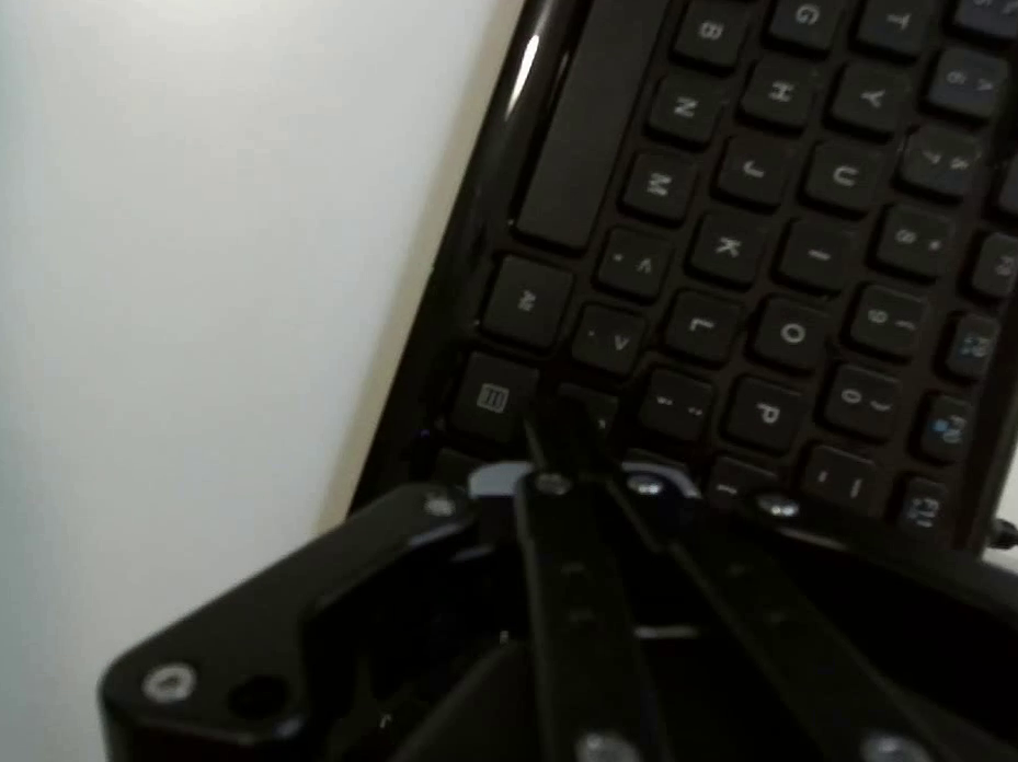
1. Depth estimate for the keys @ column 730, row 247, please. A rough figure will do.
Maybe 7 inches.
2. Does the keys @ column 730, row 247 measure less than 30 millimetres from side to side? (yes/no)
Yes.
